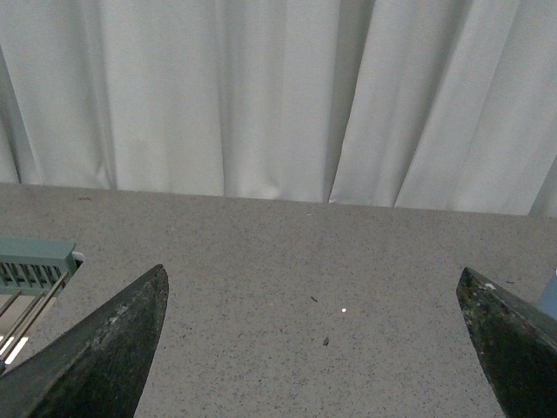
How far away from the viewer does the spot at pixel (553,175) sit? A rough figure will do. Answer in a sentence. The estimated depth of the spot at pixel (553,175) from the camera is 0.63 m.
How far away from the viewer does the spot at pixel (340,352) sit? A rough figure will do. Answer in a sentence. The estimated depth of the spot at pixel (340,352) from the camera is 0.40 m.
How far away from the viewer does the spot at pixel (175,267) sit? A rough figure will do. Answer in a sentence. The estimated depth of the spot at pixel (175,267) from the camera is 0.49 m.
